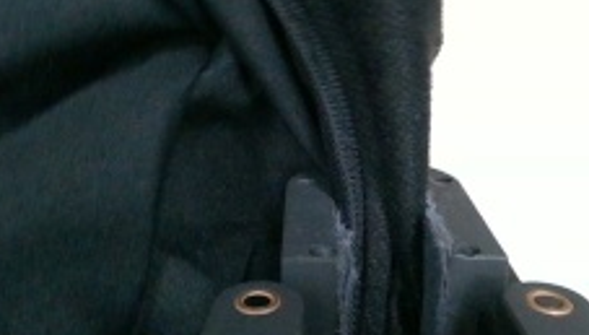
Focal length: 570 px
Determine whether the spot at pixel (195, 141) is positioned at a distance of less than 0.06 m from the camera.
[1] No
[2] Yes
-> 1
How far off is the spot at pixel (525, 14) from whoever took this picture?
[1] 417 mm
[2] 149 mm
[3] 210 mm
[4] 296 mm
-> 2
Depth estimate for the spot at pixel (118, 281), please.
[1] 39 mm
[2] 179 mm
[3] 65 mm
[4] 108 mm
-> 4
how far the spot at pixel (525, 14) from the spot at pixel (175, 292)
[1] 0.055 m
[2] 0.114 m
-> 2
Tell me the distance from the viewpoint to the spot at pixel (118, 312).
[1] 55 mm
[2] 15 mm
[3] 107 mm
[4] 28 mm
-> 3
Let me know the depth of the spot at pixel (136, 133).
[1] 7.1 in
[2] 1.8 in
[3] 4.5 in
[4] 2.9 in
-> 3
